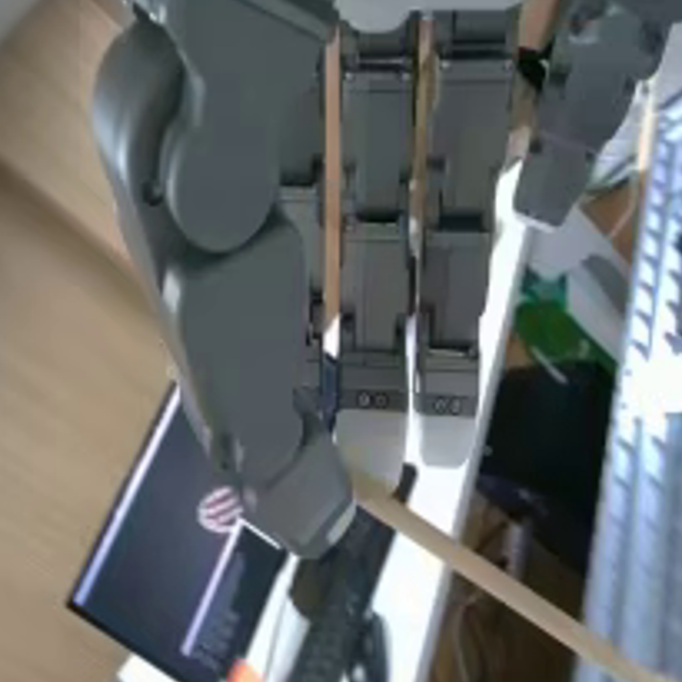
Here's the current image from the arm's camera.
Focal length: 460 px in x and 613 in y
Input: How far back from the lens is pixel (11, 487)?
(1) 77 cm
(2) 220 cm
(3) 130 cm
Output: 2
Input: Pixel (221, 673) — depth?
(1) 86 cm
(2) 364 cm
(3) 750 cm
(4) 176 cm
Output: 1
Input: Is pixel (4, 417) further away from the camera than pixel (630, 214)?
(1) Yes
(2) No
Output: 1
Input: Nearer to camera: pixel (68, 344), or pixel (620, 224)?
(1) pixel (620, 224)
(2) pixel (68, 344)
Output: 1
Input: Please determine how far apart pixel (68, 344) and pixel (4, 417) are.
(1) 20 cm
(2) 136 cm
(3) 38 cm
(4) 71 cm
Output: 3
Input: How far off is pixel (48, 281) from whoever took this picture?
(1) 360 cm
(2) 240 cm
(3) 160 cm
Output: 2
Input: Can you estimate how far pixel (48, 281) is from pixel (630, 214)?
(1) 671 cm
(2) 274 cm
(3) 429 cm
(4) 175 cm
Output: 2
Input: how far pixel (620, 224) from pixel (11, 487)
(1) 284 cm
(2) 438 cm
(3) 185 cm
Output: 1
